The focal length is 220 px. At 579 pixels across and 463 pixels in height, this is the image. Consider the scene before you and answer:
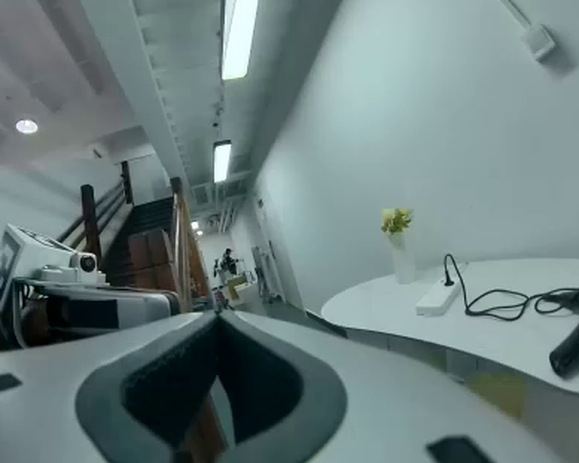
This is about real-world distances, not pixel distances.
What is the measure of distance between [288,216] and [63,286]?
2795mm

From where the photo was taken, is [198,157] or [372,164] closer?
[372,164]

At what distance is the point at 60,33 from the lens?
71.3 centimetres

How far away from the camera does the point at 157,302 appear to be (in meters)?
0.12

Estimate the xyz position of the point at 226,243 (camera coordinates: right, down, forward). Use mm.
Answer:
(-1211, 253, 4336)

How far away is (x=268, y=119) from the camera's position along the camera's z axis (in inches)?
97.60

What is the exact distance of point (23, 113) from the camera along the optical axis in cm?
106.1

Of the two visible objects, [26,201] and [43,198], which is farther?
[43,198]

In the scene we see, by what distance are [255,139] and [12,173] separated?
313.4cm

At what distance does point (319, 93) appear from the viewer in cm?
152.3

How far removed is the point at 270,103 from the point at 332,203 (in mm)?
1350

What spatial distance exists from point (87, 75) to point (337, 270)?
9.987 feet

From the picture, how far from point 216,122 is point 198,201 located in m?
2.14

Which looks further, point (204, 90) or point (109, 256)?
point (109, 256)

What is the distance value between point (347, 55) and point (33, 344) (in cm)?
163.3

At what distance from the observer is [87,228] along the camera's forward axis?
2.30m

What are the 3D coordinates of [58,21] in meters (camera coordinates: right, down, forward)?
(-1.558, -1.556, 0.624)

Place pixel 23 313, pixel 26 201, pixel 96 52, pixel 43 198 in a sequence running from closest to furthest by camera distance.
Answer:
pixel 23 313 → pixel 96 52 → pixel 26 201 → pixel 43 198

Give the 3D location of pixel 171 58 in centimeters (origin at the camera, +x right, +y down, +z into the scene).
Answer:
(-80.9, -131.7, 123.6)

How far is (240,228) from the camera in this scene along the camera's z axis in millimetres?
4378

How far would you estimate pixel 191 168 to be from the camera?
10.497 ft

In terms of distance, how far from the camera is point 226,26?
0.89 metres

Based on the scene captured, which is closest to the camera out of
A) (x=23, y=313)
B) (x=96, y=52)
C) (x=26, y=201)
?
(x=23, y=313)
